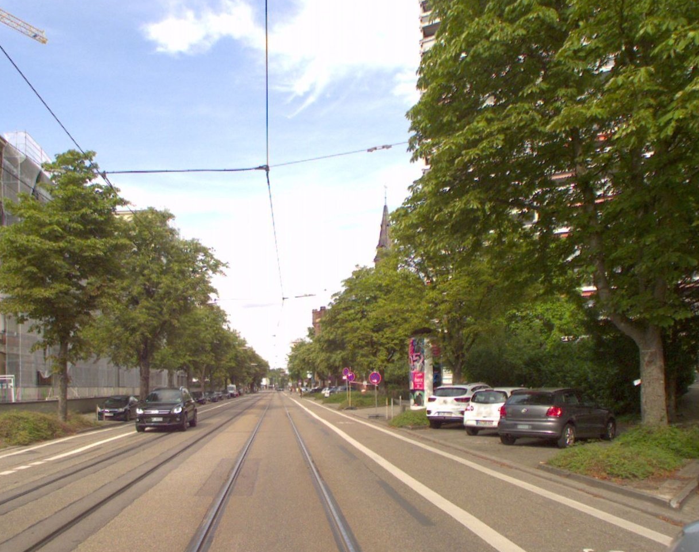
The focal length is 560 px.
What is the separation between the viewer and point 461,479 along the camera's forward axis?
30.5ft

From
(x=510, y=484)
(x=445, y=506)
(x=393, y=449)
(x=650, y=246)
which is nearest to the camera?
(x=445, y=506)

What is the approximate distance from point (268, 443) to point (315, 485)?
684 cm

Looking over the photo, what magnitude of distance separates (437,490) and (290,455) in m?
4.70

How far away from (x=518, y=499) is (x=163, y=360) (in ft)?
134

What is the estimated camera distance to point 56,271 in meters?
19.9

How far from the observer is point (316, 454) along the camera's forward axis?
12.2 metres

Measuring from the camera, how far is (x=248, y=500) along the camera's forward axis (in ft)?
22.8

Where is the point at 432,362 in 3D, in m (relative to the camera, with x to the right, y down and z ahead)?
(3.93, 4.24, 28.05)

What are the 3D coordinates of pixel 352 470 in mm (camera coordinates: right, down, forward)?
(55, 3482, 9879)

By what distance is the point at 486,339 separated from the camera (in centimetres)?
2817

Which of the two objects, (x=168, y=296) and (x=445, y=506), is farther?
(x=168, y=296)

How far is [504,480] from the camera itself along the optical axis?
30.3ft

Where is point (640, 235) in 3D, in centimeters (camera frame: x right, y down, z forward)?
(585, -68, 1303)

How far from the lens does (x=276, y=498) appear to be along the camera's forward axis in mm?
7135

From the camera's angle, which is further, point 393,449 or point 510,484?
point 393,449

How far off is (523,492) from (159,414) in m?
14.6

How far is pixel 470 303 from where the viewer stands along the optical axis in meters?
25.4

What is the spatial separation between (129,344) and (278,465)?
81.7ft

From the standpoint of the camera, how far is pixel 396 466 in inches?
415

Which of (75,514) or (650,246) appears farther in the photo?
(650,246)

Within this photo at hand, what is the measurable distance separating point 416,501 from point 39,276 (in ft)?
55.8

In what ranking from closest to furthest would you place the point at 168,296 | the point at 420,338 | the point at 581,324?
the point at 581,324, the point at 420,338, the point at 168,296
